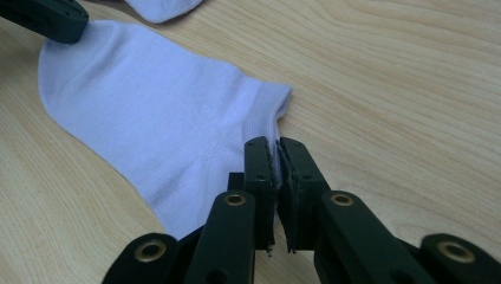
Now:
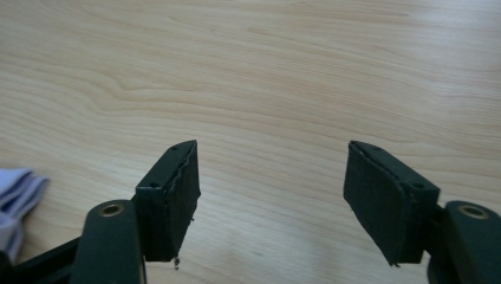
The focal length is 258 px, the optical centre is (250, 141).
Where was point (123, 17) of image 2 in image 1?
out of view
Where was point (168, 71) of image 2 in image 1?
out of view
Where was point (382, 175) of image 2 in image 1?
on the gripper
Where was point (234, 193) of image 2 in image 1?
out of view
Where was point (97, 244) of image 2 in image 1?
on the gripper
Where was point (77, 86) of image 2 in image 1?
out of view
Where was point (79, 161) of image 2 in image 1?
[321, 78]
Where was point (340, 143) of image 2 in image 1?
out of view
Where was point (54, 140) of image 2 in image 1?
[282, 45]
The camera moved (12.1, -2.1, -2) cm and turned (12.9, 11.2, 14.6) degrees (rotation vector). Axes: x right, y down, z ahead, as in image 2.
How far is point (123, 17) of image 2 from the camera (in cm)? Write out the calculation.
Match in image 1: out of view, so can't triangulate
Depth: about 28.4 cm
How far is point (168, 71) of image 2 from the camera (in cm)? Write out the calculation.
Match in image 1: out of view, so can't triangulate
Depth: about 22.2 cm
